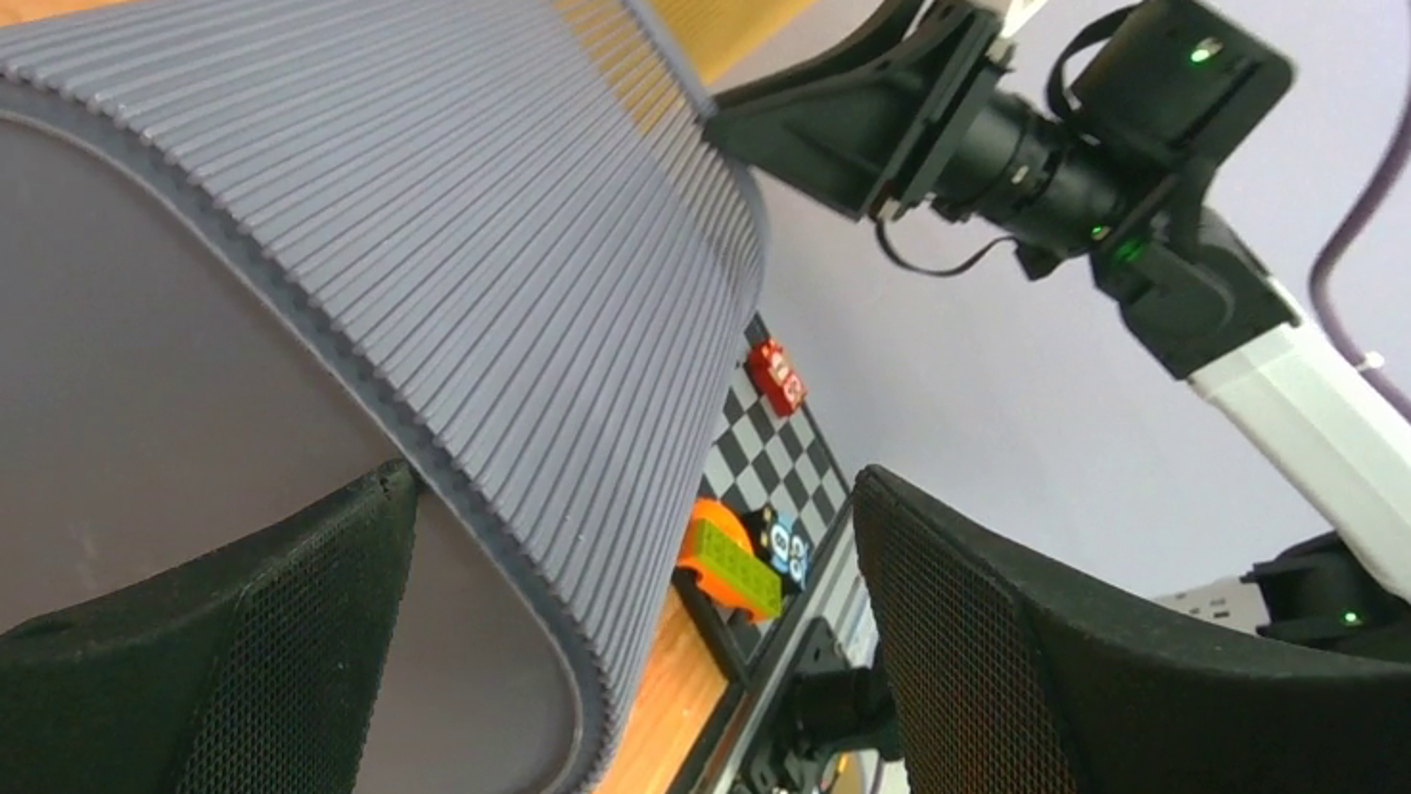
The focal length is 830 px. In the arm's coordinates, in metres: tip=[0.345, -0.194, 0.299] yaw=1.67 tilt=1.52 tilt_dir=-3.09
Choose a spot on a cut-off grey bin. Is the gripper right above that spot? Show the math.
Cut-off grey bin: at (301, 219)
Going straight down, the gripper lands at: (552, 508)
Offset right in the picture ≈ -0.062 m
Offset up in the picture ≈ 0.033 m
Picture right, in the arm's axes = (cos(yaw), sin(yaw)) = (cos(1.67), sin(1.67)) = (-0.099, 0.995)
Picture up, in the arm's axes = (-sin(yaw), cos(yaw)) = (-0.995, -0.099)
Move = offset right × picture right + offset up × picture up = -0.062 × (-0.099, 0.995) + 0.033 × (-0.995, -0.099) = (-0.027, -0.065) m
New position = tip + move = (0.345, -0.194) + (-0.027, -0.065) = (0.318, -0.259) m
Length of the move = √((-0.027)² + (-0.065)²) = 0.070 m
Lined up (within 0.02 m)? 0.070 ≥ 0.02, so no
